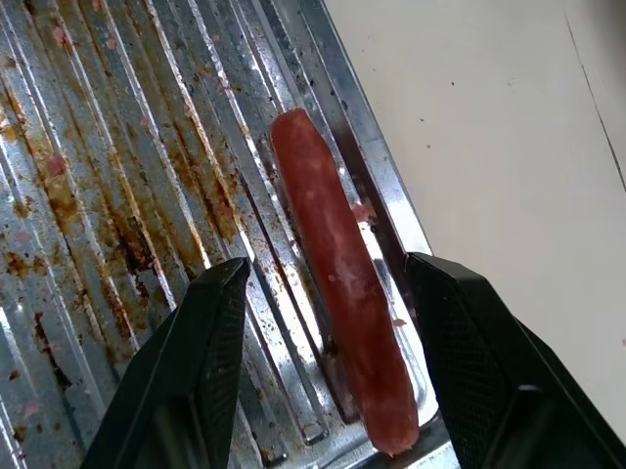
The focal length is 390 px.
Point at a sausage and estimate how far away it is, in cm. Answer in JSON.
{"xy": [335, 251], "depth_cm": 10.9}
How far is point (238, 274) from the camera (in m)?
0.10
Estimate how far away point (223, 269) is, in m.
0.10
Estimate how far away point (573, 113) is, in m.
0.17
